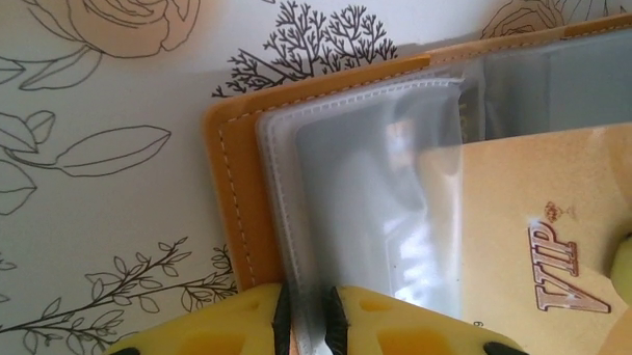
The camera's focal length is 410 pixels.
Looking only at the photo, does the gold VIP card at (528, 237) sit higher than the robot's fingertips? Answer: Yes.
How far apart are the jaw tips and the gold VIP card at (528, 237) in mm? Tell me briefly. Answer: Estimated at 58 mm.
